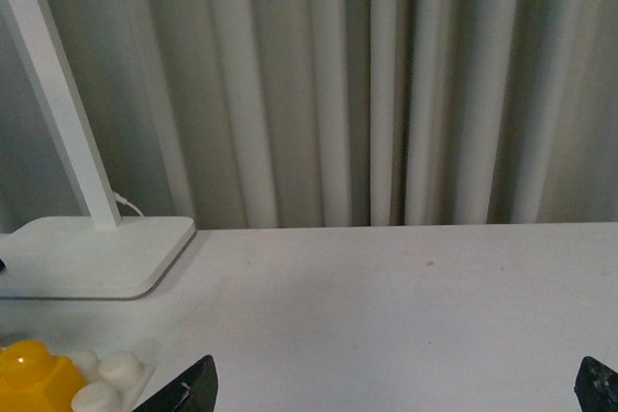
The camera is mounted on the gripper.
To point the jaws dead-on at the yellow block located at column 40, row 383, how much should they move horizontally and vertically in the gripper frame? Left by 19.2cm; down by 11.6cm
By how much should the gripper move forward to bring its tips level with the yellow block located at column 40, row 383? 11.0cm
